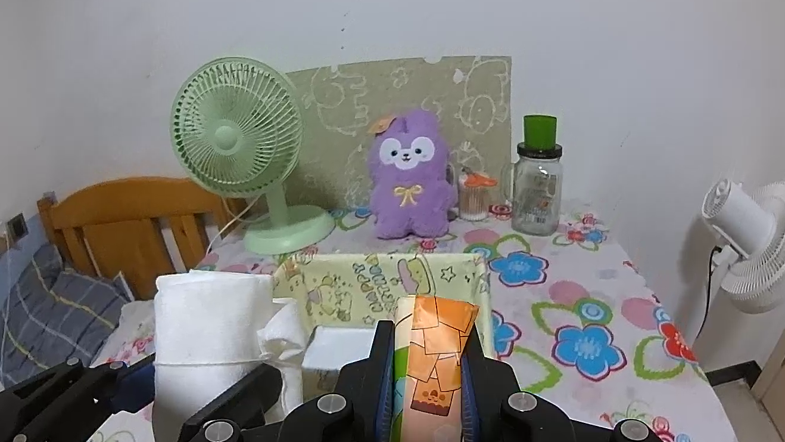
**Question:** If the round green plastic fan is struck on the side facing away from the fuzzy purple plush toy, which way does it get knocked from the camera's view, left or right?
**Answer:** Right.

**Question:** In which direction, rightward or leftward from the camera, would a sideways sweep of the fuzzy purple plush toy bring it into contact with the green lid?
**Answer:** Rightward.

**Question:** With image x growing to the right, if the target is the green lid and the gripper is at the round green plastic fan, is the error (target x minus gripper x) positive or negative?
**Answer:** Positive.

